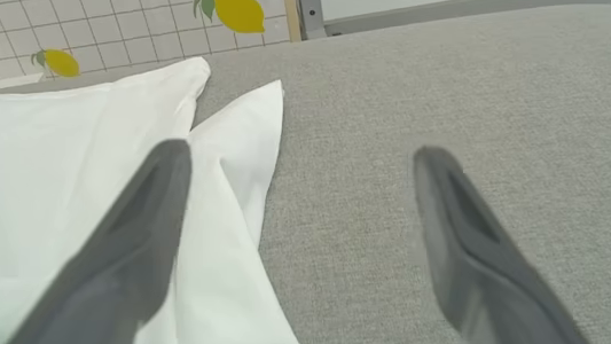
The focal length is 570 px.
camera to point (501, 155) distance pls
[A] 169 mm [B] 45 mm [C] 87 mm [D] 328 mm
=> D
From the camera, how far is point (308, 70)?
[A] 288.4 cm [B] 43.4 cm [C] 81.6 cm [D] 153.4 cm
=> B
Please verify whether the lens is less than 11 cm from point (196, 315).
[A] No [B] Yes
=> A
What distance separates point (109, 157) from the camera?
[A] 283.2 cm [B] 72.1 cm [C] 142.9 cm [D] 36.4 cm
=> D
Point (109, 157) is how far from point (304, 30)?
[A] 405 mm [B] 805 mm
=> B
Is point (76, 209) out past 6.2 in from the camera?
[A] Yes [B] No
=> A
